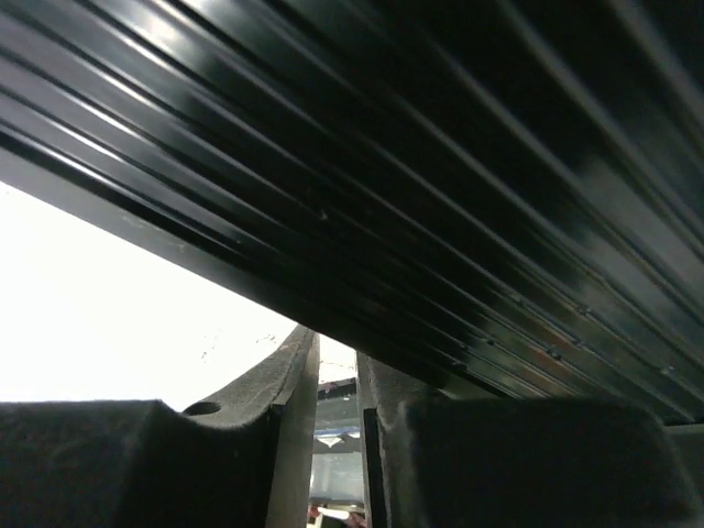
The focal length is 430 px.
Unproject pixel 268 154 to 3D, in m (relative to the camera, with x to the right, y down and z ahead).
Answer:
(-0.013, -0.017, 0.066)

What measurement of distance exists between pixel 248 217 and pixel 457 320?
0.156 ft

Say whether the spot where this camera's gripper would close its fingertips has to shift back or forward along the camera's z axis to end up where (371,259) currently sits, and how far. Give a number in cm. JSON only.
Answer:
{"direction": "back", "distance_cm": 7.0}

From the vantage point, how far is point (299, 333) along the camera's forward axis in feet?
0.393

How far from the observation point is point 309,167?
0.068m

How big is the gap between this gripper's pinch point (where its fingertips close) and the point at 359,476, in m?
0.505

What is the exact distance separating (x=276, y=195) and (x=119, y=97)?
2.6 centimetres

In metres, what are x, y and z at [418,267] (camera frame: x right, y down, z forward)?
(0.012, 0.000, 0.081)

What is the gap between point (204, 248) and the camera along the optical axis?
0.250 feet

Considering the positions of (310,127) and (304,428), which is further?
(304,428)

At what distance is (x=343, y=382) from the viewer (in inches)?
11.03

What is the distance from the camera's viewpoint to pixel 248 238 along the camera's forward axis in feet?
0.248

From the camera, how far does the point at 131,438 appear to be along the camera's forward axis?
0.034m

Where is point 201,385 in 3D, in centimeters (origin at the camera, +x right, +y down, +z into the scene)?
(-12.3, 9.6, 34.6)

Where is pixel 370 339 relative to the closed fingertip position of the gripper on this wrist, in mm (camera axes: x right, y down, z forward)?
(9, -4, -56)

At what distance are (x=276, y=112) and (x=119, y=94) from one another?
22 mm

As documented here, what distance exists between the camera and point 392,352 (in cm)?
9.6

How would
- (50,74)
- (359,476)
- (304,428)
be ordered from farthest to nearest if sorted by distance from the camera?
(359,476) > (304,428) > (50,74)

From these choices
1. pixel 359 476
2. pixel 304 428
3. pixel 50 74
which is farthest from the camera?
pixel 359 476

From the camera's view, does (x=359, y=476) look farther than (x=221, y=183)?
Yes

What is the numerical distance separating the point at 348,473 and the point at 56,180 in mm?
584

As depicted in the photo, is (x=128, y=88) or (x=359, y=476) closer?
(x=128, y=88)

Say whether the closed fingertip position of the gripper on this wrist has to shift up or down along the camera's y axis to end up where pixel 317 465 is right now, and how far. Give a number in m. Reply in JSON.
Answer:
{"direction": "down", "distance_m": 0.241}

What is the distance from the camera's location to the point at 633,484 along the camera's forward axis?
30 millimetres

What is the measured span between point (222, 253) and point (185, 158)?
0.018 metres

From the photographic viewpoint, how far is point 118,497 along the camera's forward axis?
3.2 cm

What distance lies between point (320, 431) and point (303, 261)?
0.361 m
